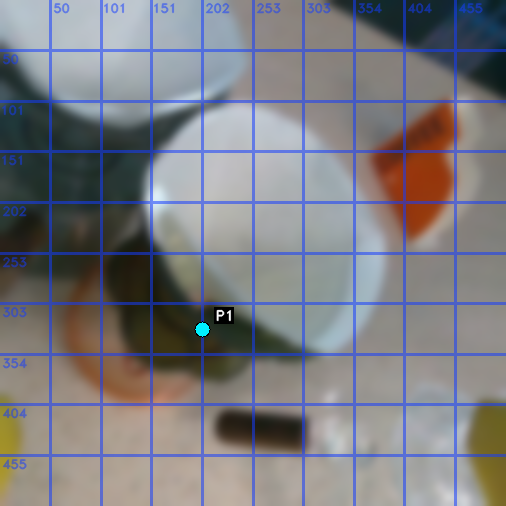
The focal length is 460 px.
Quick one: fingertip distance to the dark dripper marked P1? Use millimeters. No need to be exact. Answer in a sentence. From the end effector fingertips to the dark dripper marked P1 it is 66 mm.
